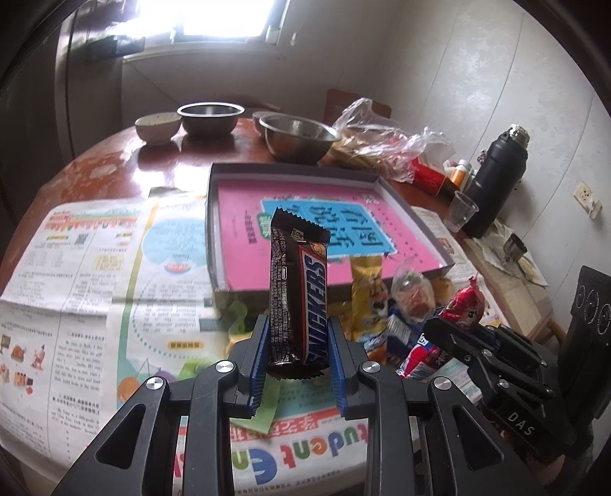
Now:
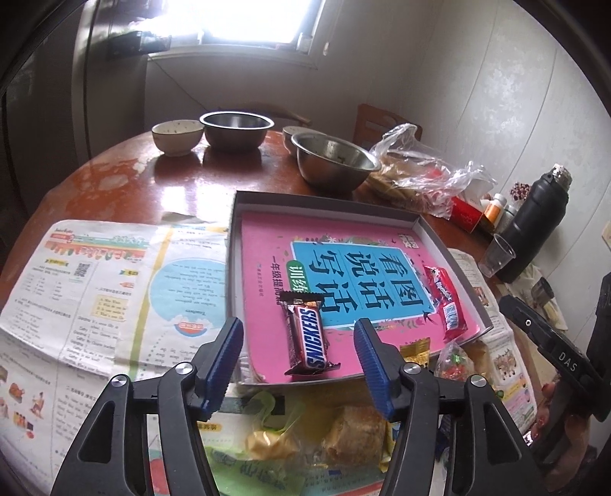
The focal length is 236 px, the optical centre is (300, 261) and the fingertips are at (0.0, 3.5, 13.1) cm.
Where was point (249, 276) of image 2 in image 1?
[226, 226]
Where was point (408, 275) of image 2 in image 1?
[368, 223]
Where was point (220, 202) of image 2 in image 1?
[199, 177]
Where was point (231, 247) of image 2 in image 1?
[210, 207]
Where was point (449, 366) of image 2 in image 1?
[407, 288]
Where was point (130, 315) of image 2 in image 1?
[126, 263]
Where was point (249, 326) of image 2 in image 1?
[226, 260]
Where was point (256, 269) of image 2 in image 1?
[231, 221]
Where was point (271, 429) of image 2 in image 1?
[243, 331]
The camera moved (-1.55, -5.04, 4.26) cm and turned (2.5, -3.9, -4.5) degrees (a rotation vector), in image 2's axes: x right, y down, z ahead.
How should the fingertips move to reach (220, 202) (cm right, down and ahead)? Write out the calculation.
Same point in image 1: (199, 177)
Lens distortion: too large to triangulate
Estimated depth ≈ 31.6 cm
Right of the camera ≈ -11.5 cm
Down from the camera ≈ -8.4 cm
Offset = (right, down, depth) - fingertips = (-11.5, -8.4, 31.6) - (0.0, 3.5, 13.1) = (-11.5, -11.9, 18.5) cm
Between the fingers? no
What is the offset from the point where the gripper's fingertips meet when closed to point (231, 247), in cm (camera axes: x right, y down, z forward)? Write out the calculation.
Same point in image 1: (210, 207)
Lens distortion: too large to triangulate
Estimated depth ≈ 22.7 cm
Right of the camera ≈ -6.8 cm
Down from the camera ≈ -1.4 cm
Offset = (right, down, depth) - fingertips = (-6.8, -1.4, 22.7) - (0.0, 3.5, 13.1) = (-6.8, -4.9, 9.6) cm
Between the fingers? no
